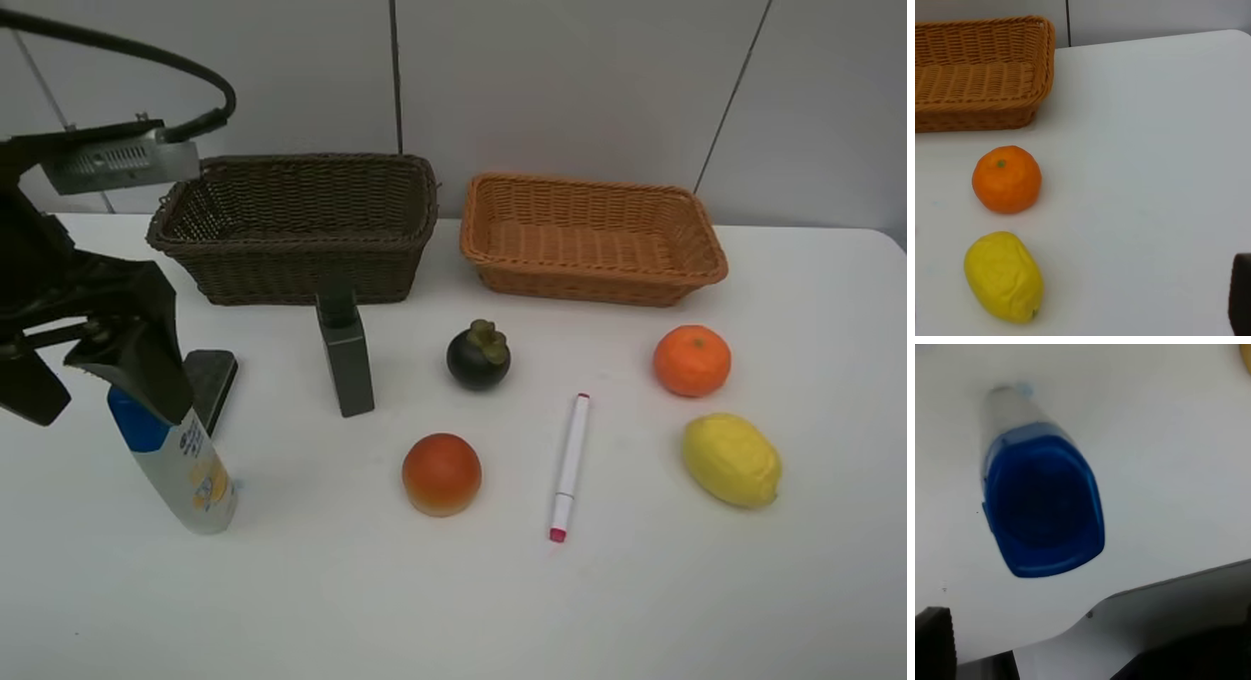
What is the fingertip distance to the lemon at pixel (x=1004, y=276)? 0.237 metres
